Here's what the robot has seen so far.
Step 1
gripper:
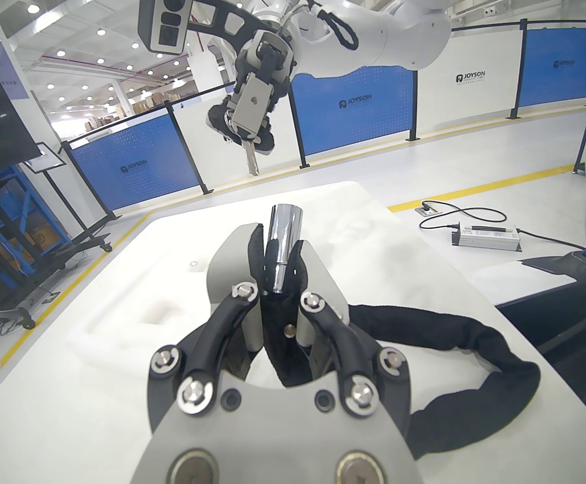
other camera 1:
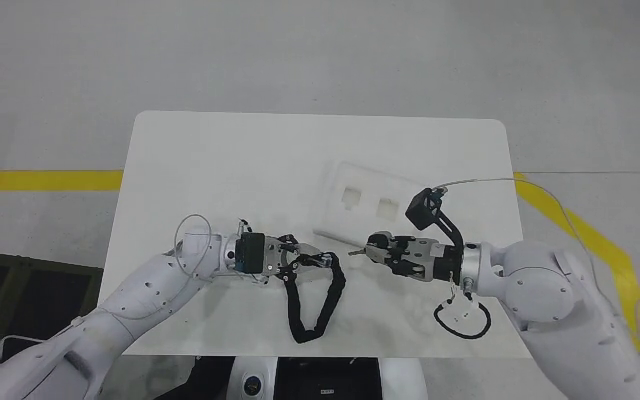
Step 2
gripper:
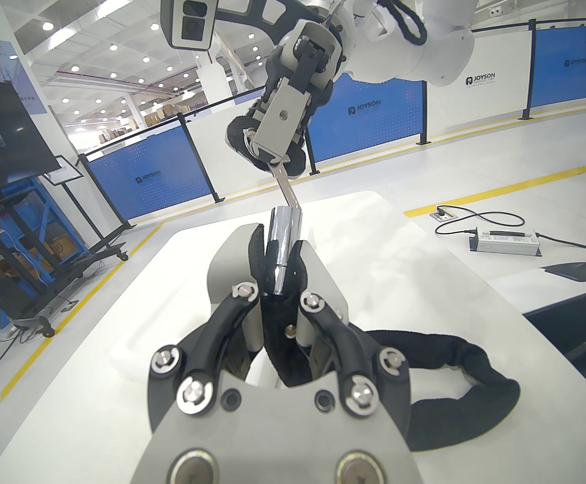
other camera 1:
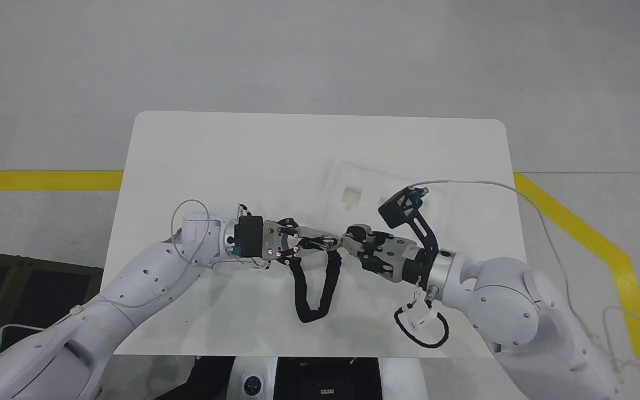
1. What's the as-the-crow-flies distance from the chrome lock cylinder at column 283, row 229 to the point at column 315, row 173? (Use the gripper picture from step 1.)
about 2.79m
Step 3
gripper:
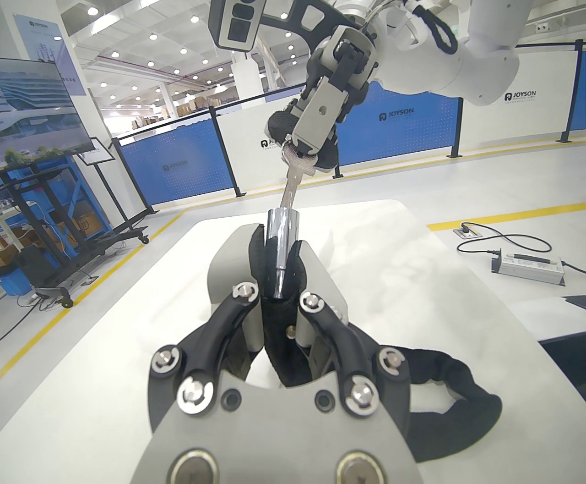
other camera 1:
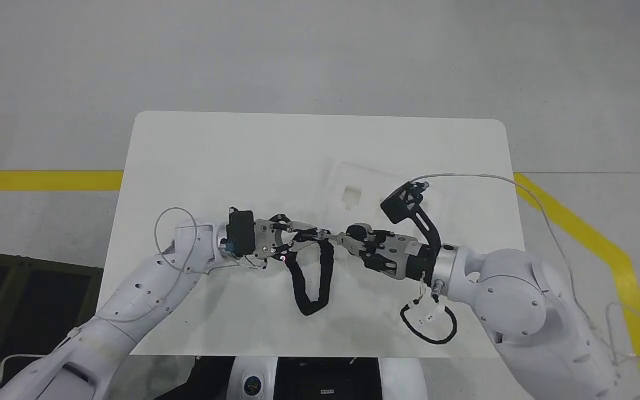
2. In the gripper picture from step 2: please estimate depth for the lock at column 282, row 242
about 0.12m
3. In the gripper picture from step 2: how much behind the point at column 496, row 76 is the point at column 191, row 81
about 2.48m
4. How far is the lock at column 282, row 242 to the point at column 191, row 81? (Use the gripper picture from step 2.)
about 6.38m
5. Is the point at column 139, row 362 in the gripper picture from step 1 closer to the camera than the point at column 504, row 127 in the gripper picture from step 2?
yep
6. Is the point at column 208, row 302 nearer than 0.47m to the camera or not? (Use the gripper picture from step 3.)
yep
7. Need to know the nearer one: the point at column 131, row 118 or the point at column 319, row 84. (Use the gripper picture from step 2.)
the point at column 319, row 84
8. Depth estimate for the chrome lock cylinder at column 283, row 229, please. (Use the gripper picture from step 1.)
about 0.12m
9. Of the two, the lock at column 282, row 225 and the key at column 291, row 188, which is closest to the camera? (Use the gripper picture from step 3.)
the lock
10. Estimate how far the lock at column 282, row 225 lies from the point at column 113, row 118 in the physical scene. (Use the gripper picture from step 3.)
about 5.35m
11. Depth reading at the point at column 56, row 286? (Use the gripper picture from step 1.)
about 1.87m
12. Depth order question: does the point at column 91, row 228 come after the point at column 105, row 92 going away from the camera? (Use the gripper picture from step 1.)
nope
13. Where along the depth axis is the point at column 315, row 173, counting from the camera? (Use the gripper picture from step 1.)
about 2.73m
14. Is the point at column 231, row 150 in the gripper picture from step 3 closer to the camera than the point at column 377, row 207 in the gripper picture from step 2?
nope
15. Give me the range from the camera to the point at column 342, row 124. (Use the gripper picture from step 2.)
about 2.73m
